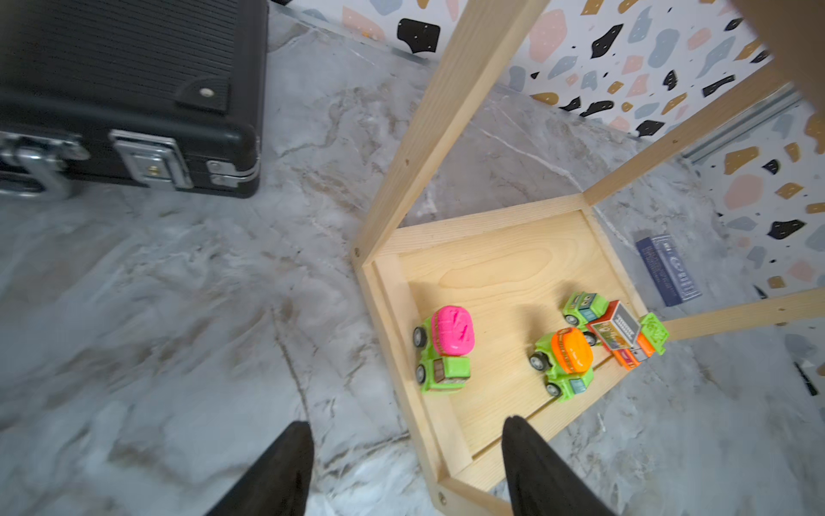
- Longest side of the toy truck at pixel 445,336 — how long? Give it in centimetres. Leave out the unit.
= 5.1
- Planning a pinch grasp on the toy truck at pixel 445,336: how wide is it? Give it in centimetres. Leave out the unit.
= 3.4
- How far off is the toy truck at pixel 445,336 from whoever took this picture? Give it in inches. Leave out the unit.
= 7.0
